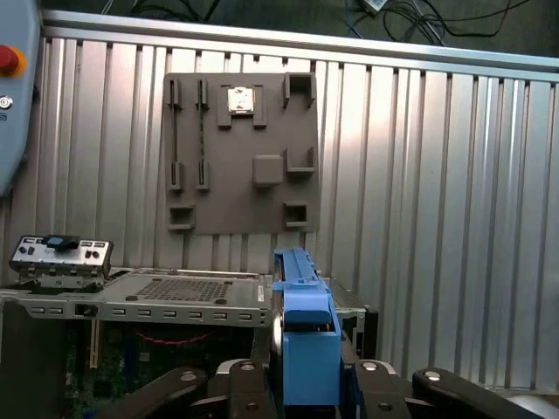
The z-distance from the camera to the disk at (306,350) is 12.0 cm.
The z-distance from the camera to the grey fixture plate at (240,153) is 47.1 cm.
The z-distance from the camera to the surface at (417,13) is 132.5 cm.
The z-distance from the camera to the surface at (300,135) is 47.6 cm.
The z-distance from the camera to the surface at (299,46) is 48.7 cm.
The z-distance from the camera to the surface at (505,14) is 135.0 cm.
